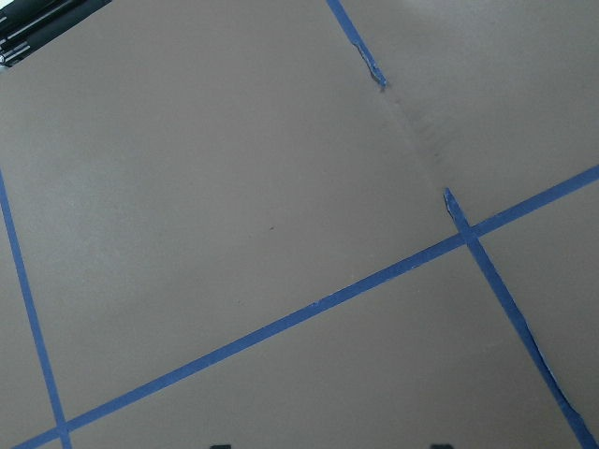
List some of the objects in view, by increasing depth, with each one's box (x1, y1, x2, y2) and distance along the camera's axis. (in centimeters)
blue tape: [445, 189, 599, 449]; 32.6 cm
blue tape: [473, 165, 599, 237]; 33.1 cm
blue tape: [14, 235, 463, 449]; 34.6 cm
blue tape: [327, 0, 387, 88]; 38.7 cm

